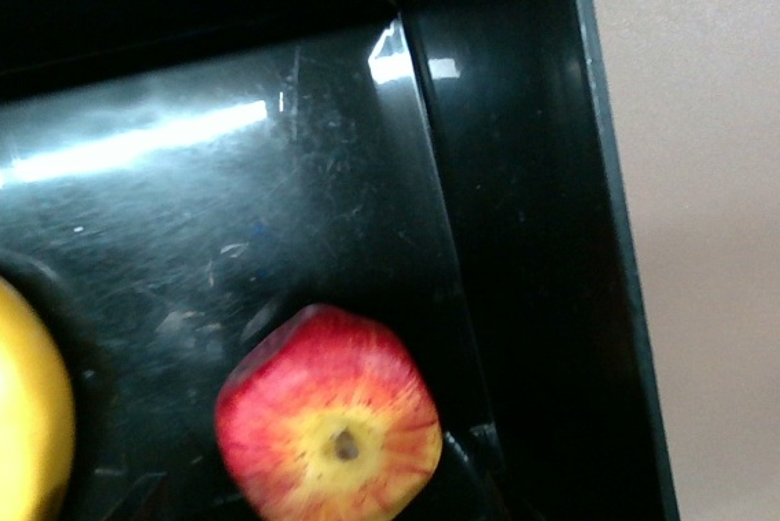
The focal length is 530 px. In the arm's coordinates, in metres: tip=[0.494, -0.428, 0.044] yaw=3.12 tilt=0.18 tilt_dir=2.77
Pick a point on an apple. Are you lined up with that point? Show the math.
Apple: pixel (328, 429)
Where the gripper would land: (332, 483)
Error right in the picture ≈ -0.001 m
Error up in the picture ≈ 0.023 m
Picture right, in the arm's axes = (cos(yaw), sin(yaw)) = (cos(3.12), sin(3.12)) = (-1.000, 0.022)
Picture up, in the arm's axes = (-sin(yaw), cos(yaw)) = (-0.022, -1.000)
Move = error right * picture right + error up * picture up = -0.001 * (-1.000, 0.022) + 0.023 * (-0.022, -1.000) = (0.000, -0.023) m
Goal = tip + move = (0.494, -0.428) + (0.000, -0.023) = (0.494, -0.451) m
Length of the move = sqrt(0.000^2 + (-0.023)^2) = 0.023 m
Lined up (within 0.02 m)? 0.023 >= 0.02, so no
